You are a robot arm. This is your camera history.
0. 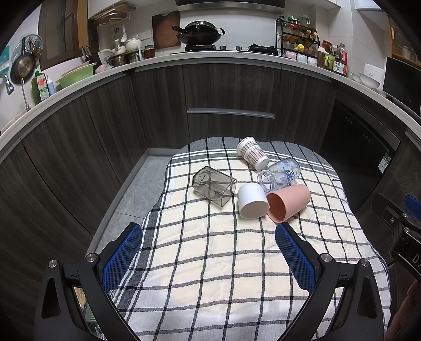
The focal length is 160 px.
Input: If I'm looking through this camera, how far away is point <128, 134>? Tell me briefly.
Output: 100.2 centimetres.
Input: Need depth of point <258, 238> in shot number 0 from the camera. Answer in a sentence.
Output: That's 32.8 centimetres.
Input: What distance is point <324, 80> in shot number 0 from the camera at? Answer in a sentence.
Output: I'd estimate 68.8 centimetres.
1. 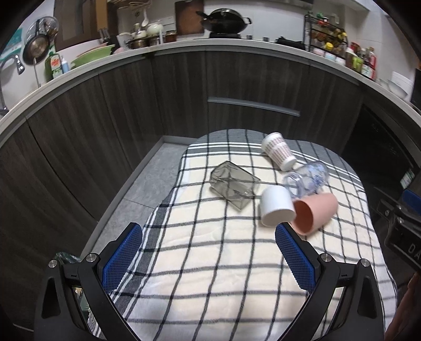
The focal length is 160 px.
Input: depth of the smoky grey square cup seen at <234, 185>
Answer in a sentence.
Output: It's about 31.8 centimetres away.
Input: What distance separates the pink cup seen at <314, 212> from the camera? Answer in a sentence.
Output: I'd say 24.4 centimetres.
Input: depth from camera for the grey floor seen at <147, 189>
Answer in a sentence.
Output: Its depth is about 101.3 centimetres.
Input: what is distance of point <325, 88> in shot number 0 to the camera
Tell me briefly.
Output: 72.0 centimetres.
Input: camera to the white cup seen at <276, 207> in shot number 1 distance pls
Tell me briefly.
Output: Around 26.5 centimetres.
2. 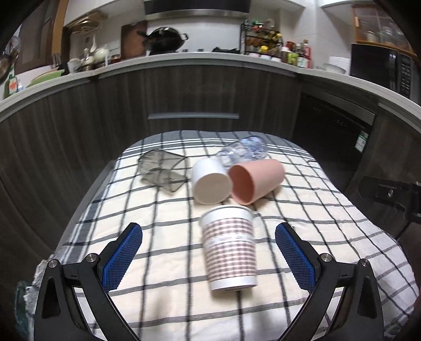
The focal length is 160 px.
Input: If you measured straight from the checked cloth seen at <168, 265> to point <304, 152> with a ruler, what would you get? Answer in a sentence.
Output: That's roughly 51.5 centimetres.
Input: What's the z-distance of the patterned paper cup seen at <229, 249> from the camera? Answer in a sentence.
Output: It's roughly 15.6 centimetres from the lens.
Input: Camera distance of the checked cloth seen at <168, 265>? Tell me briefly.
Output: Close to 19.1 centimetres.
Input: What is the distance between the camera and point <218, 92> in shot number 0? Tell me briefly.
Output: Depth: 91.5 centimetres.
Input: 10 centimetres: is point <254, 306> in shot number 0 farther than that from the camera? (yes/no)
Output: yes
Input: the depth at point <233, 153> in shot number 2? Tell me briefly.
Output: 32.9 centimetres, roughly.
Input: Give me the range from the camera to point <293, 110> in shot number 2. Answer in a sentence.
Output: It's roughly 94.0 centimetres from the lens.
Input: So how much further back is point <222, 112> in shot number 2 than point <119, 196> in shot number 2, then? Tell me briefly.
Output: 67.7 centimetres.
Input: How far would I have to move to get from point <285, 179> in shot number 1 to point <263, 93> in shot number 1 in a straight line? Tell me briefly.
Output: Approximately 71.5 centimetres.
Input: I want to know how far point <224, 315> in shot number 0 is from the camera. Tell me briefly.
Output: Somewhere near 21.0 centimetres.
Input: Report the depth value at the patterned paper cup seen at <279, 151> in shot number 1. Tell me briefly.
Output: Roughly 39.5 centimetres from the viewpoint.
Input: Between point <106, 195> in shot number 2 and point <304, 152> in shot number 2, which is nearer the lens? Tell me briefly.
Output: Point <106, 195> in shot number 2, by the look of it.
